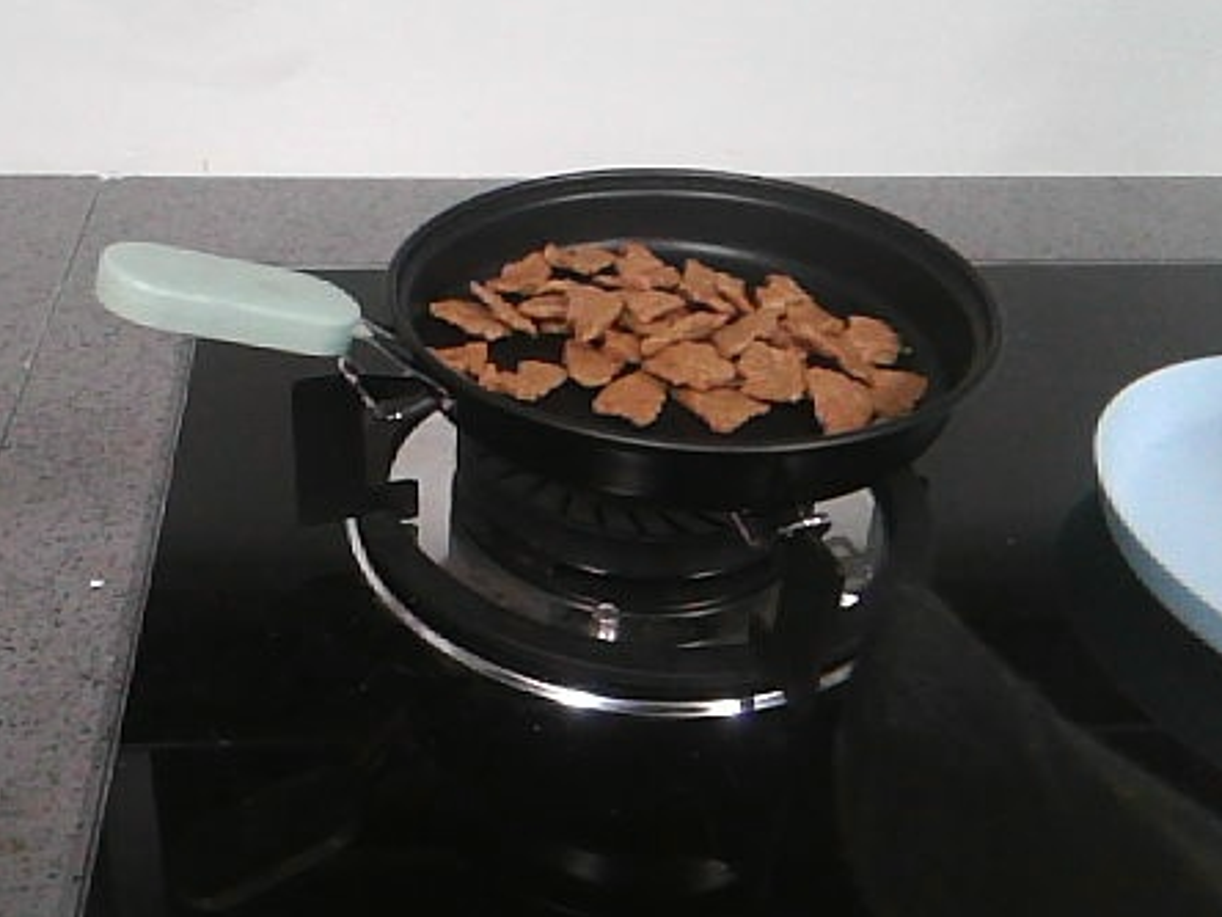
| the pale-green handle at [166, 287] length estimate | 6.4 cm |
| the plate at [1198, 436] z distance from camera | 44.0 cm |
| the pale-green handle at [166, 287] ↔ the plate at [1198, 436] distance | 33.8 cm |
